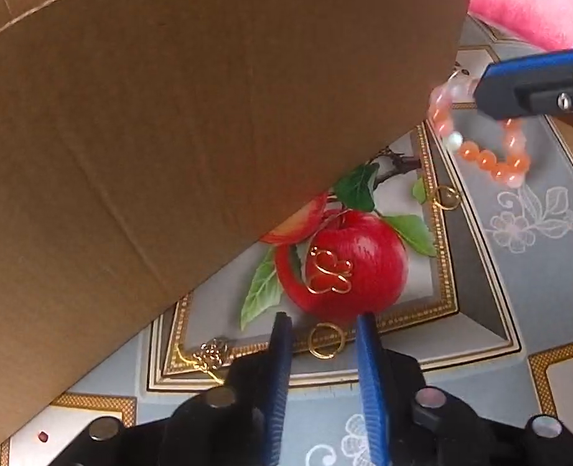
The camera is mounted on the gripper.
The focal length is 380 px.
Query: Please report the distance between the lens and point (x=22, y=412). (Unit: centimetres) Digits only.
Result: 10.4
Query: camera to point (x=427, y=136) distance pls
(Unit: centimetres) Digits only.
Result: 17.7
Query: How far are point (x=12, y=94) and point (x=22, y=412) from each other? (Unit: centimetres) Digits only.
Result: 11.4
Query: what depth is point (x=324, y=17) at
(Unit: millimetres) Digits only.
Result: 92
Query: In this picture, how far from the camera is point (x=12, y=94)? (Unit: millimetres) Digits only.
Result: 52
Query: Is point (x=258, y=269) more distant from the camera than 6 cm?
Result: yes
